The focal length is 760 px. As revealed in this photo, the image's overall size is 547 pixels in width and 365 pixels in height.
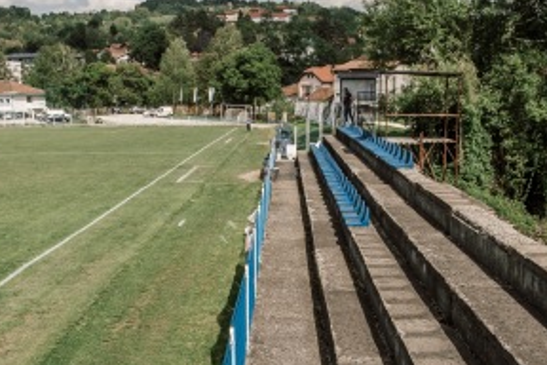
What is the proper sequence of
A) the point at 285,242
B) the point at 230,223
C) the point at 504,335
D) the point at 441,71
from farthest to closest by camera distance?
1. the point at 441,71
2. the point at 230,223
3. the point at 285,242
4. the point at 504,335

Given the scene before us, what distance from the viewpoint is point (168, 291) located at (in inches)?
513

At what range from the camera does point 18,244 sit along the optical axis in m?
16.9

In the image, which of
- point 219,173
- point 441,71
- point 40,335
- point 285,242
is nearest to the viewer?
point 40,335

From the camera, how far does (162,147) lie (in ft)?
144

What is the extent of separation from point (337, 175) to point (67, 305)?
1111 cm

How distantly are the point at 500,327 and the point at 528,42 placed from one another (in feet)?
62.0

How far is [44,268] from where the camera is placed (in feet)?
48.1

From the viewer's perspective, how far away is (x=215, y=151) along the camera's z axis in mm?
41176

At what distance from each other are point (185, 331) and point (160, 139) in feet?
133

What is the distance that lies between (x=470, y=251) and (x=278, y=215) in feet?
28.1

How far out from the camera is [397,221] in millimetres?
12719

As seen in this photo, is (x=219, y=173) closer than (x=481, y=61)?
No

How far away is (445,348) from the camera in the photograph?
7.11 meters

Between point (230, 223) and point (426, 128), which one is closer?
point (230, 223)

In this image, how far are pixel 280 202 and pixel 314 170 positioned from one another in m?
5.89

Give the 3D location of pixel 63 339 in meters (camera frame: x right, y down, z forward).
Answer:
(-2.93, 2.20, 10.58)

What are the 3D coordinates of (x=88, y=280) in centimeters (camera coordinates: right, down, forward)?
(-336, 179, 1383)

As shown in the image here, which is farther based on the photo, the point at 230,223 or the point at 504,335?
the point at 230,223

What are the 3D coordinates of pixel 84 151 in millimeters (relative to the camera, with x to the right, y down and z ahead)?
(-10234, -1645, 41945)

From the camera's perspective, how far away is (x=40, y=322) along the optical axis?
1138 centimetres

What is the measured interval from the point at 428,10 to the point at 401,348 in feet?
162

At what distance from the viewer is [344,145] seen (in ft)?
99.3
